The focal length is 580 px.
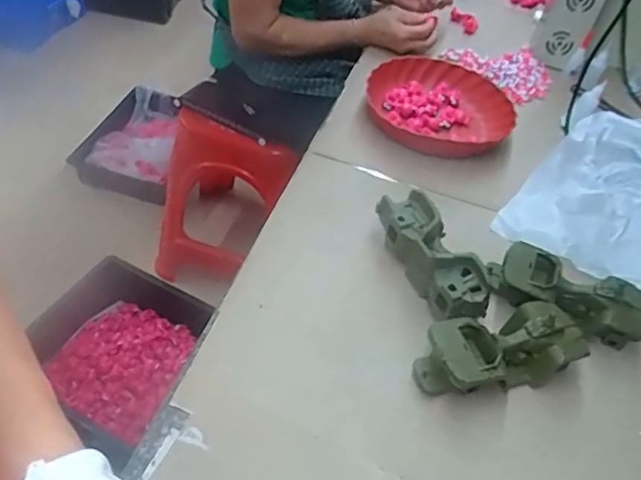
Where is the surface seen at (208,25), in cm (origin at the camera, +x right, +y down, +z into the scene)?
(-46.9, -89.4, 240.9)

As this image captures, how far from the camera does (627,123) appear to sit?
89.2 centimetres

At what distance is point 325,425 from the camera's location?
1.890 ft

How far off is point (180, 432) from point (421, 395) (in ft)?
0.799

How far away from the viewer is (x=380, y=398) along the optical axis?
1.971ft

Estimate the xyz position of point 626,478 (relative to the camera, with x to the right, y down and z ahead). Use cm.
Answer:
(30.0, 23.4, 56.4)

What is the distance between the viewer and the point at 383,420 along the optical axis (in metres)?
0.583

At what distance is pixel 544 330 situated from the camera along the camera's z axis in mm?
605

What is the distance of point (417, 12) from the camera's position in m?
1.108

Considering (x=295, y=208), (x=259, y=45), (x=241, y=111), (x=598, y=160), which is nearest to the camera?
(x=295, y=208)

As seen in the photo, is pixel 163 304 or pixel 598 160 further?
pixel 163 304

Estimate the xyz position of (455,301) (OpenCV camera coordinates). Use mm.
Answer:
(149, 67, 635)

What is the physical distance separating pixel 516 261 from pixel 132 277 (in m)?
1.004

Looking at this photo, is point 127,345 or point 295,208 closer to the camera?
point 295,208

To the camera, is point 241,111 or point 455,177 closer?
point 455,177

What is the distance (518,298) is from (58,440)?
0.529 m

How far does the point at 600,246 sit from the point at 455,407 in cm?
34.7

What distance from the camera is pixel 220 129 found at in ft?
4.032

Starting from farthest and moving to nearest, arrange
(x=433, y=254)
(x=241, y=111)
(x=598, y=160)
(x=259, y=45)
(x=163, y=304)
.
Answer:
(x=163, y=304), (x=241, y=111), (x=259, y=45), (x=598, y=160), (x=433, y=254)

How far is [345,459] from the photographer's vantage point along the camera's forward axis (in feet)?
1.810

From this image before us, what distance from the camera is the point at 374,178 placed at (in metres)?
0.839

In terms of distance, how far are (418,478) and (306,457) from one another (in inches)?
4.20

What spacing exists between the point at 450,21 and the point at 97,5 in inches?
69.84
